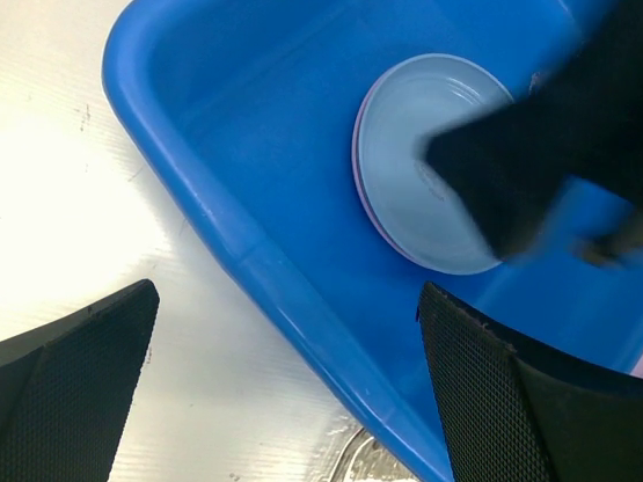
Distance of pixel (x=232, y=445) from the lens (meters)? ~0.359 m
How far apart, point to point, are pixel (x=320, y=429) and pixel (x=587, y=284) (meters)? ~0.256 m
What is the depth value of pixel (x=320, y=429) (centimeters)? ~38.7 cm
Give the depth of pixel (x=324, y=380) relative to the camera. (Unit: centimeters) ~24.1 cm
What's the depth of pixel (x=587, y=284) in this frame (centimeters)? ~38.7 cm
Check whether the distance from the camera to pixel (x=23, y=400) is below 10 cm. Yes
